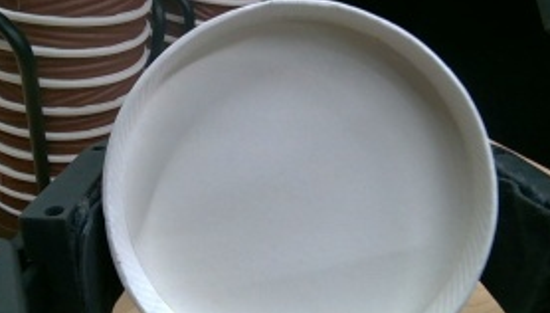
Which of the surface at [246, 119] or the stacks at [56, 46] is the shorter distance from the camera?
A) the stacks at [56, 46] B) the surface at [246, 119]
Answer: B) the surface at [246, 119]
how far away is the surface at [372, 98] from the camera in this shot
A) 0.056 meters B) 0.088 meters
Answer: B) 0.088 meters
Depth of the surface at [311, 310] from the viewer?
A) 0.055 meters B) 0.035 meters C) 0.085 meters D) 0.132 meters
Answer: C) 0.085 meters
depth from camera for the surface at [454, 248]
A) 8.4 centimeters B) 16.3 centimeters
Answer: A) 8.4 centimeters
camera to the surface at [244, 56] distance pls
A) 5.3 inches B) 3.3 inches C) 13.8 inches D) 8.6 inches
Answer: B) 3.3 inches
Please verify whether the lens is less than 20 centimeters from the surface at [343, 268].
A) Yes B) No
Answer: A) Yes
